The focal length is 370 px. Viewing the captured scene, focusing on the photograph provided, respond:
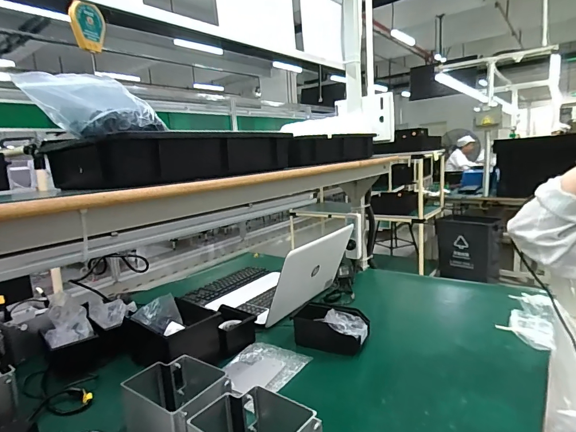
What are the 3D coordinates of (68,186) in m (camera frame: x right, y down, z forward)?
(-0.388, -0.052, 0.629)

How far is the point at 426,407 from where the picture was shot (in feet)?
2.25

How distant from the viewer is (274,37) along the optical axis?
1.02 m

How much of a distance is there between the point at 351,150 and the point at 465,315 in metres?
0.56

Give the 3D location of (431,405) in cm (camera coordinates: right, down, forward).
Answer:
(25.6, 34.1, 69.1)

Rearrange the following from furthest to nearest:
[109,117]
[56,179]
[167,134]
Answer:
[56,179], [167,134], [109,117]

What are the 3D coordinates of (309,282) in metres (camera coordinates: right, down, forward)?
(0.061, 0.196, 1.100)

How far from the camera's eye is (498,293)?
1.17 meters

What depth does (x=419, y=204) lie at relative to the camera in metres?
2.62

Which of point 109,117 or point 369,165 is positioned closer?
point 109,117

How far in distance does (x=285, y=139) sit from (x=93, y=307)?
25.02 inches

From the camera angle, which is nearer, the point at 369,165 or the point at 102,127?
the point at 102,127

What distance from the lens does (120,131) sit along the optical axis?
0.51 m

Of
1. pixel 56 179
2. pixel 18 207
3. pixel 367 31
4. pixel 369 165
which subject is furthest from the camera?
pixel 367 31

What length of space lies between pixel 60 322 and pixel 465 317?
3.398 ft

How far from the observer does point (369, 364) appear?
0.85 meters

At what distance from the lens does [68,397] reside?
2.401 ft

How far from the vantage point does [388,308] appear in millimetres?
1122

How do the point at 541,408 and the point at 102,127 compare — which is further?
the point at 541,408

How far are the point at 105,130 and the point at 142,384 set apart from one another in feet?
1.49

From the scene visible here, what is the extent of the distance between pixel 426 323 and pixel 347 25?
1.01 meters

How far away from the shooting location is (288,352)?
0.89 m

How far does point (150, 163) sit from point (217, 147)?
0.15 meters
